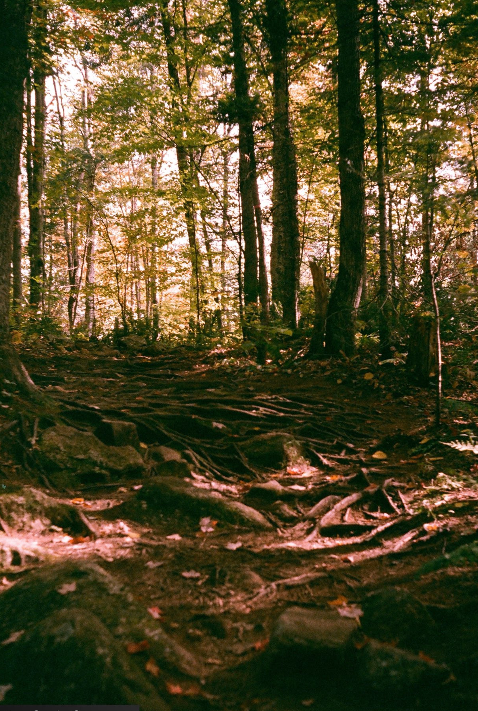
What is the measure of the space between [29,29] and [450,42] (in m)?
5.97

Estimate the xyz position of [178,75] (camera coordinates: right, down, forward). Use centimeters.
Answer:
(-230, -1061, 1888)

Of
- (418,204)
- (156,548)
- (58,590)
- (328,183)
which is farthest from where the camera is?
(328,183)

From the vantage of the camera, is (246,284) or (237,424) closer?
(237,424)

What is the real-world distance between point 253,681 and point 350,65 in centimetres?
982

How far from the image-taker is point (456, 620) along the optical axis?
2918mm

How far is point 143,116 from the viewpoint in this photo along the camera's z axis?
14.5 m

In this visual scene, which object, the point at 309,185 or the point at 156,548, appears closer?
the point at 156,548

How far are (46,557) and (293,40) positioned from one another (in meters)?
11.6

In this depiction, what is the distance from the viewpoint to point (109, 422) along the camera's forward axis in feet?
19.6

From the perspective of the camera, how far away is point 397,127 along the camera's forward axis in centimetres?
1334

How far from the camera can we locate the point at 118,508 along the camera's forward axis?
185 inches

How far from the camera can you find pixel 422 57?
8414 mm

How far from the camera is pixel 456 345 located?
882 centimetres

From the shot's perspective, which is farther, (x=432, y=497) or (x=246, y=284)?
(x=246, y=284)

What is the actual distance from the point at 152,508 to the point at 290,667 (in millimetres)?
2318

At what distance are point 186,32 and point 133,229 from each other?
5.81 metres

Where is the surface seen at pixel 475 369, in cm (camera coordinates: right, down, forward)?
(388, 24, 804)

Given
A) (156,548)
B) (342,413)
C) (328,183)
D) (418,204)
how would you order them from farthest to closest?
(328,183), (342,413), (418,204), (156,548)

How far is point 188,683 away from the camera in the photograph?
2.56 metres

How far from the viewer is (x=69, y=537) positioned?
4152mm

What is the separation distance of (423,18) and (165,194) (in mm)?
7828

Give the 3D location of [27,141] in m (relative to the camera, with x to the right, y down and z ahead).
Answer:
(-5.59, -5.67, 13.21)
